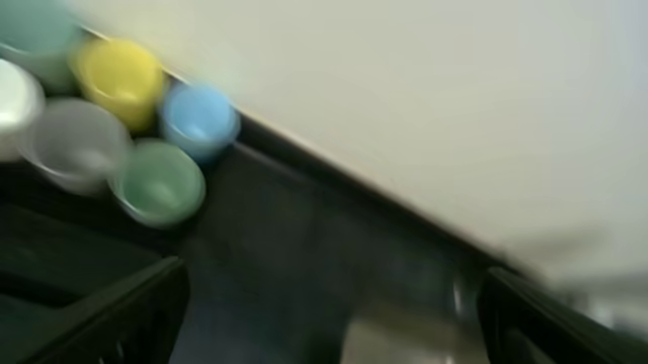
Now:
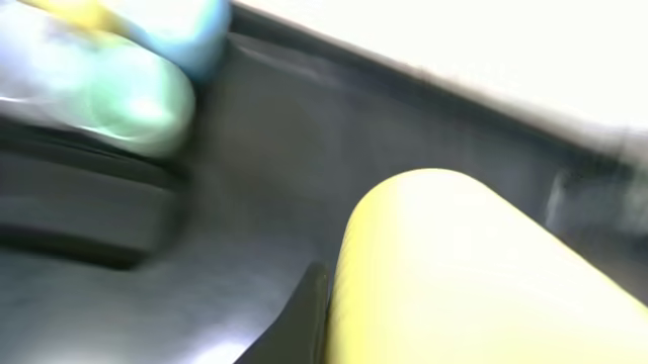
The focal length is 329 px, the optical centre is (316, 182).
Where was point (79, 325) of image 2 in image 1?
out of view
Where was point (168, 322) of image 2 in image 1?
out of view
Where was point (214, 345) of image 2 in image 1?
out of view
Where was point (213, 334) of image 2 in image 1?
out of view
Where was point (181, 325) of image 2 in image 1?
out of view
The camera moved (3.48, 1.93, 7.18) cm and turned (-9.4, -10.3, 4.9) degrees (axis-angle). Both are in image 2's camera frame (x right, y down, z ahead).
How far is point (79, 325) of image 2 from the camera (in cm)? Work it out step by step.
Match in image 1: out of view, so can't triangulate
Depth ~ 26.9 cm
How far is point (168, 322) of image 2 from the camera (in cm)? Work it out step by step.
Match in image 1: out of view, so can't triangulate
Depth ~ 29.1 cm
